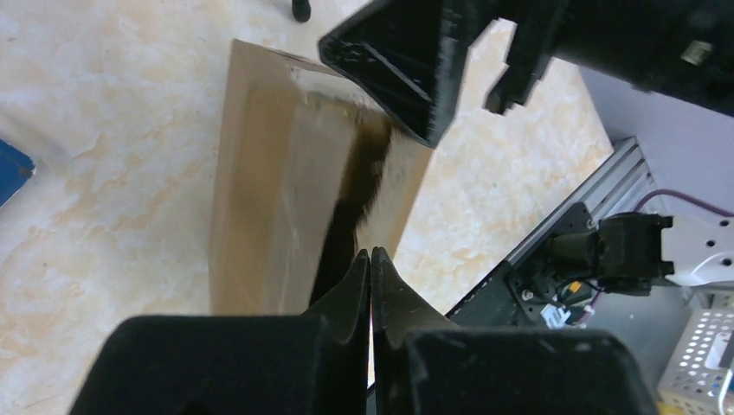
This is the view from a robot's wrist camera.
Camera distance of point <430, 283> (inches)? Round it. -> 16 in
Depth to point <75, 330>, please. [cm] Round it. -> 27 cm
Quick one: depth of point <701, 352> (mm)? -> 598 mm
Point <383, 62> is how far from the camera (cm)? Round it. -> 17 cm
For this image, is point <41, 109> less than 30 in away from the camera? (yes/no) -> yes
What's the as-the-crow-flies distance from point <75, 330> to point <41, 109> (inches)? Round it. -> 6 in
